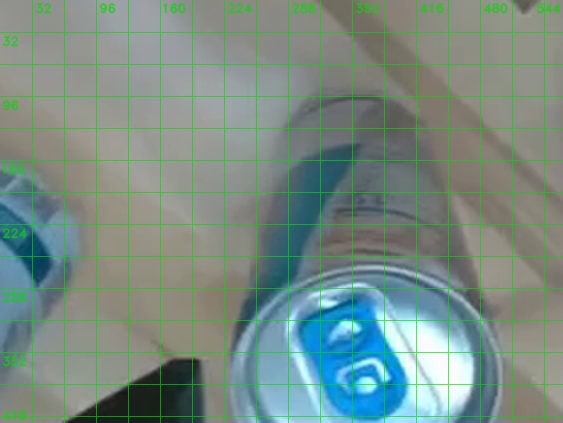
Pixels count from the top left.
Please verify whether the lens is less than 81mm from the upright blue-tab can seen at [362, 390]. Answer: Nope
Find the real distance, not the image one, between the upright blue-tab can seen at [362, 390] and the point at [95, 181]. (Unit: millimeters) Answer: The real-world distance between the upright blue-tab can seen at [362, 390] and the point at [95, 181] is approximately 159mm.
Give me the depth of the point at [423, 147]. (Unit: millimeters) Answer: The camera's distance to the point at [423, 147] comes out to 231mm.
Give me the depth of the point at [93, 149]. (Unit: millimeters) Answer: The point at [93, 149] has a depth from the camera of 275mm.
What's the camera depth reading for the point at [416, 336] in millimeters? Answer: The range from the camera to the point at [416, 336] is 144mm.
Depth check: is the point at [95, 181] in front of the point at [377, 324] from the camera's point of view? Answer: Nope
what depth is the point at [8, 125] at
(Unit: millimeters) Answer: The point at [8, 125] lies at roughly 274mm from the camera.
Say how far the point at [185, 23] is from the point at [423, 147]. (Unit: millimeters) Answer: The distance separating the point at [185, 23] and the point at [423, 147] is roughly 86mm.
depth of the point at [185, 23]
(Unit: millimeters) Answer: The camera is separated from the point at [185, 23] by 257mm.
